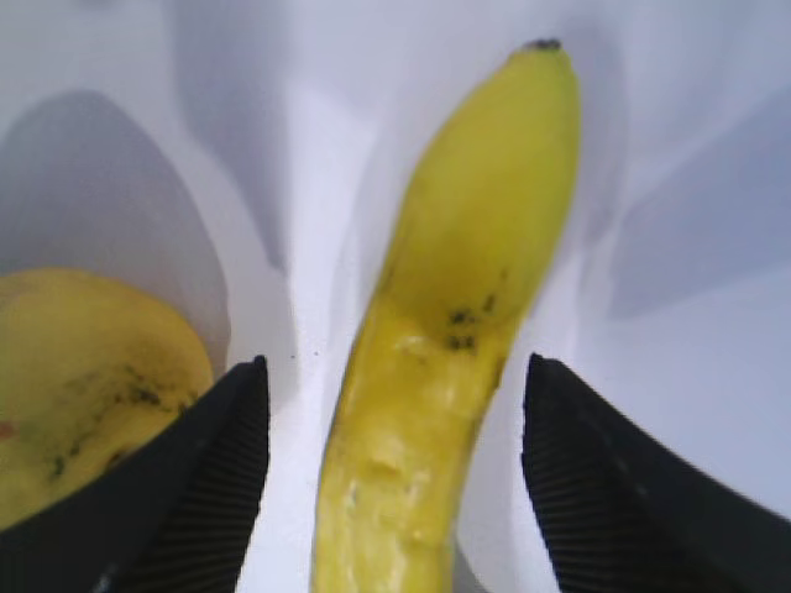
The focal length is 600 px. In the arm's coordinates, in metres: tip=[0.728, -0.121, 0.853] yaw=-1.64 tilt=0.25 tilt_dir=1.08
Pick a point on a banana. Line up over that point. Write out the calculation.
Banana: pixel (487, 203)
Spot straight below the gripper: (394, 396)
Offset right in the image: about 0.016 m
Offset up in the image: about 0.038 m
Image right, in the arm's axes = (cos(yaw), sin(yaw)) = (cos(-1.64), sin(-1.64)) = (-0.069, -0.998)
Image up, in the arm's axes = (-sin(yaw), cos(yaw)) = (0.998, -0.069)
Move = offset right * image right + offset up * image up = 0.016 * (-0.069, -0.998) + 0.038 * (0.998, -0.069) = (0.037, -0.019) m
Target = tip + move = (0.728, -0.121) + (0.037, -0.019) = (0.765, -0.140) m
Length of the move = sqrt(0.037^2 + (-0.019)^2) = 0.042 m
Lined up to begin with (within 0.02 m)? 0.042 >= 0.02, so no
